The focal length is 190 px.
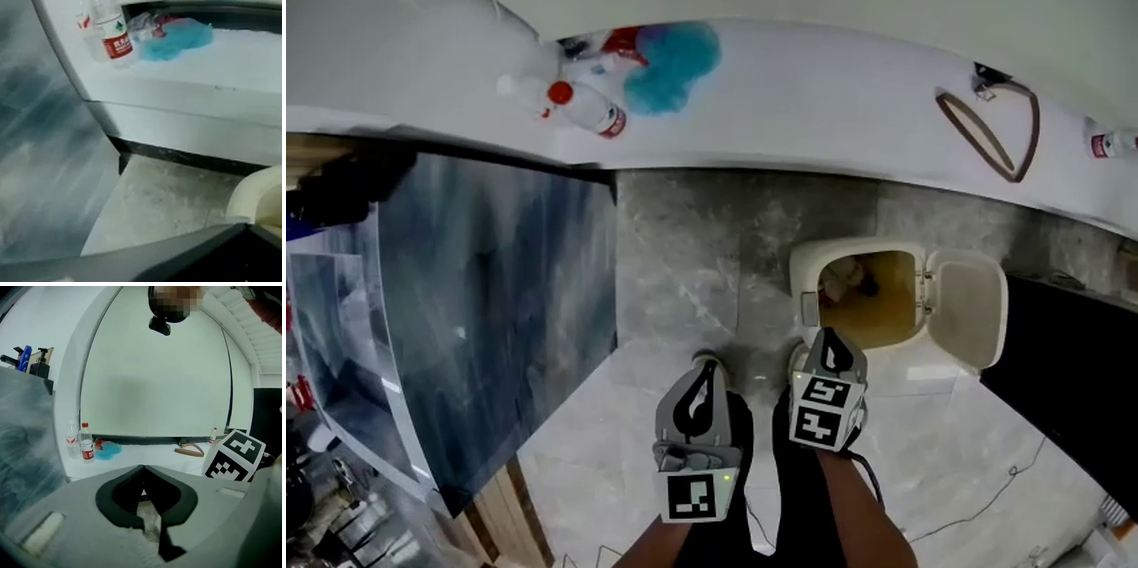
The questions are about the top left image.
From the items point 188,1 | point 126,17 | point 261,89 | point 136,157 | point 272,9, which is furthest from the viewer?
point 136,157

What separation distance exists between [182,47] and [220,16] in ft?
0.615

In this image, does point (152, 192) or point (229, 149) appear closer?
point (229, 149)

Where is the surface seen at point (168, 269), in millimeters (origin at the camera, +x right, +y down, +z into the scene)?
(6, 48, 69)

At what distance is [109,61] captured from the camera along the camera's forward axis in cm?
52.5

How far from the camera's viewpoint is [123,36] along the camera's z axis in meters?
0.466

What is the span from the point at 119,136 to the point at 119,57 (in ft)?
1.143

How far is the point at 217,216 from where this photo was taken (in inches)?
22.39

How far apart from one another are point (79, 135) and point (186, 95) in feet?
1.208

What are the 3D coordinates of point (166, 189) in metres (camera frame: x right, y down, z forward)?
(0.081, 0.171, 0.707)

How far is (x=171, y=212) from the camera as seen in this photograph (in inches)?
25.54

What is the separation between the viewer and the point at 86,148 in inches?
26.68

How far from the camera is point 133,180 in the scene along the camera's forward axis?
79.0cm

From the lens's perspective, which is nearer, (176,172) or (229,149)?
(229,149)

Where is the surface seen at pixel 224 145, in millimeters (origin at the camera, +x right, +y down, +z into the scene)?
(219, 14, 504)

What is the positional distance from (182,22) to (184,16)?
64mm

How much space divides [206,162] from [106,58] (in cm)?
43.8

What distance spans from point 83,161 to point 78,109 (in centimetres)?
15.9

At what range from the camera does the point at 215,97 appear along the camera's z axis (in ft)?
1.259

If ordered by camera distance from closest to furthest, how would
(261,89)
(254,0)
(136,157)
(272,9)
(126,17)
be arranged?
(261,89) < (254,0) < (272,9) < (126,17) < (136,157)

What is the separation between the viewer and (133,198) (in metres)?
0.745

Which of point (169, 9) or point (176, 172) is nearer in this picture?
point (169, 9)

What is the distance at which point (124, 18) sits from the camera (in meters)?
0.638
